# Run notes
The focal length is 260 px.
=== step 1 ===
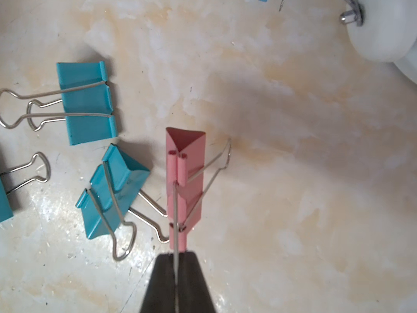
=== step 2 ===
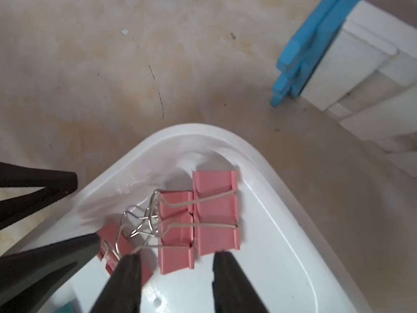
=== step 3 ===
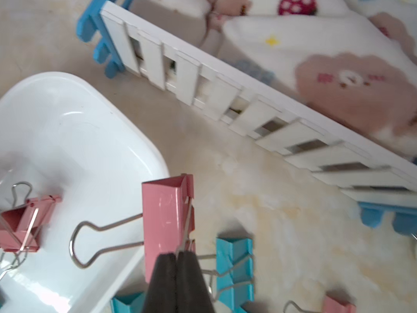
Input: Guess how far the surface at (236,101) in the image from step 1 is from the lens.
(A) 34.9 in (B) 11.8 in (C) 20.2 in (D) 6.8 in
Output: D
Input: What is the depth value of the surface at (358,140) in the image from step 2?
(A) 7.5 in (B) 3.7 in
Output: A
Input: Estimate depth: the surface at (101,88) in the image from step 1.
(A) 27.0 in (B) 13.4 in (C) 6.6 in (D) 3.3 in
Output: C
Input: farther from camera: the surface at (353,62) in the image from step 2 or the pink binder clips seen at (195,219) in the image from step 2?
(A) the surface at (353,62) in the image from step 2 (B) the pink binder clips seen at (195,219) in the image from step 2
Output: B
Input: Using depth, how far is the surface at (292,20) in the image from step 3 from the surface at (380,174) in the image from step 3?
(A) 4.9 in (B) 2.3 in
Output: A
